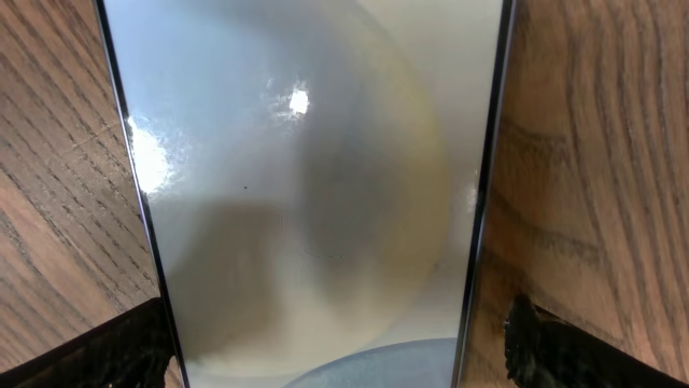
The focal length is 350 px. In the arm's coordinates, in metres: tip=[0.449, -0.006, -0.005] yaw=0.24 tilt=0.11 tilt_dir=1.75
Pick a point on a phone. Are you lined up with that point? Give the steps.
Phone: pixel (309, 107)
Where the gripper would land: (342, 318)
Gap right in the image ≈ -0.007 m
Gap up in the image ≈ 0.056 m
Image right, in the arm's axes = (cos(yaw), sin(yaw)) = (cos(0.24), sin(0.24)) = (0.971, 0.238)
Image up, in the arm's axes = (-sin(yaw), cos(yaw)) = (-0.238, 0.971)
Move = gap right × image right + gap up × image up = -0.007 × (0.971, 0.238) + 0.056 × (-0.238, 0.971) = (-0.020, 0.053) m
Target = tip + move = (0.449, -0.006) + (-0.020, 0.053) = (0.429, 0.047) m
Distance to move = √((-0.020)² + 0.053²) = 0.057 m
Lined up (within 0.02 m)? 0.057 ≥ 0.02, so no
